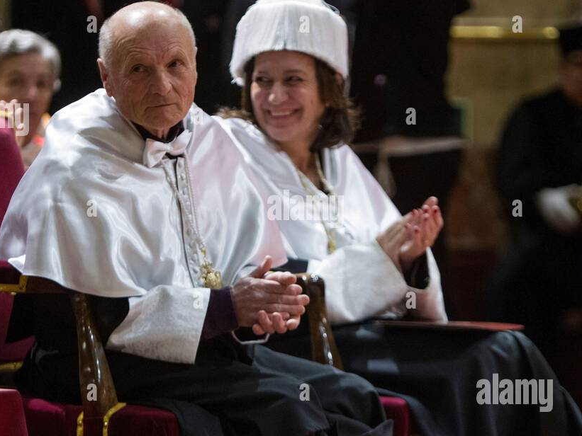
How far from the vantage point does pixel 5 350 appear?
22.5ft

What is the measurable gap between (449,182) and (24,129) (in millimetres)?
2702

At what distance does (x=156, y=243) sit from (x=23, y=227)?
0.31m

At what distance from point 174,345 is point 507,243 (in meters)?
6.58

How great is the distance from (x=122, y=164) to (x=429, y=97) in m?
4.03

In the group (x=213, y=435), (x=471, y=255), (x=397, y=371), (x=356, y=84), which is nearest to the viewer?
(x=213, y=435)

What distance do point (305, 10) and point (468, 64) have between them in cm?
651

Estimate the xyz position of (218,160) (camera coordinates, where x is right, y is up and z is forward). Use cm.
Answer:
(-18, 14, 669)

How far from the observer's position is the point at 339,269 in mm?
7264

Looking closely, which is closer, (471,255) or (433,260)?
(433,260)

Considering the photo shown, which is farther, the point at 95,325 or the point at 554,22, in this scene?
the point at 554,22

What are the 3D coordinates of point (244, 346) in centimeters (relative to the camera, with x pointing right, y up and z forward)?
(-11, -31, 652)

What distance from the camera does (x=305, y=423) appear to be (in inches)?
231

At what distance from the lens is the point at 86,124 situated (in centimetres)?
620

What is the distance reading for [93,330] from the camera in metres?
5.96

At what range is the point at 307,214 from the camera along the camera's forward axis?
7563 millimetres

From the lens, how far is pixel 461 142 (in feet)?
34.4

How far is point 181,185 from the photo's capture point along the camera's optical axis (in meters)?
6.44

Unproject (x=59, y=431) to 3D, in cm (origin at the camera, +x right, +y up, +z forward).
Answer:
(-51, -47, 600)

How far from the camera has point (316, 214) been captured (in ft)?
25.0

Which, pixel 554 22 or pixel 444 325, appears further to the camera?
pixel 554 22

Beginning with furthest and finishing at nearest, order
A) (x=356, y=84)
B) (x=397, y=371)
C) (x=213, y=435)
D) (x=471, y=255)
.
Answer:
1. (x=471, y=255)
2. (x=356, y=84)
3. (x=397, y=371)
4. (x=213, y=435)

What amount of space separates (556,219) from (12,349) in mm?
5020
